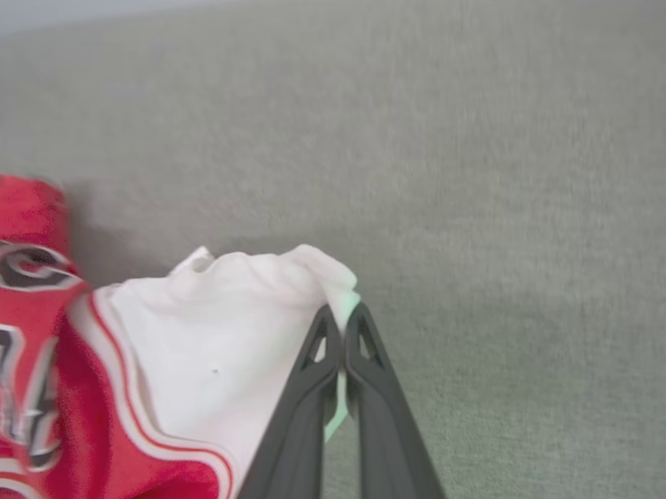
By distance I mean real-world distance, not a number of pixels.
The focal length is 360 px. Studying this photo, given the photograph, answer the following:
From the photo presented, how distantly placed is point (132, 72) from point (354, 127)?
0.177m

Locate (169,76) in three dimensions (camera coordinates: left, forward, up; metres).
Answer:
(0.115, 0.249, 0.122)

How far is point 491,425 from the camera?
158 mm

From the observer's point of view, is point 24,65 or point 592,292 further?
point 24,65

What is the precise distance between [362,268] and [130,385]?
11.5 centimetres

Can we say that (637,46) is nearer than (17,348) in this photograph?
No

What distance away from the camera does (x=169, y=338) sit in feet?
0.478

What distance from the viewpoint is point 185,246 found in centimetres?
20.9

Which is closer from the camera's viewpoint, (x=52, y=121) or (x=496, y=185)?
(x=496, y=185)

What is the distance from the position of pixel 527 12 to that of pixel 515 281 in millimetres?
165

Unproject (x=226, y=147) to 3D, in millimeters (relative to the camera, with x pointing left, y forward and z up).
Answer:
(66, 222, 63)

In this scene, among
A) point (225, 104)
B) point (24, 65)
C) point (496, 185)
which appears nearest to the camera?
point (496, 185)

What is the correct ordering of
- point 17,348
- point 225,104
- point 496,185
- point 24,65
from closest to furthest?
1. point 17,348
2. point 496,185
3. point 225,104
4. point 24,65

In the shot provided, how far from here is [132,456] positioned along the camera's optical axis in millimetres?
144

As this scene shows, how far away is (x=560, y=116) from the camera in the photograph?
186 mm

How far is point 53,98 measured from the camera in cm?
27.0

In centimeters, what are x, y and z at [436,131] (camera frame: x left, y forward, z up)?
(-5.7, 19.7, 6.5)

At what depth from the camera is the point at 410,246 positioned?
0.183 metres

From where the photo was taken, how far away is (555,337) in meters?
0.160

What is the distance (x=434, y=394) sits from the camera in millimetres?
165

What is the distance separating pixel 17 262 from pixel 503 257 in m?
0.223

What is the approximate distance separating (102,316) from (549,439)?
0.199 meters

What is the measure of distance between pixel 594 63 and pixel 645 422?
0.596 feet
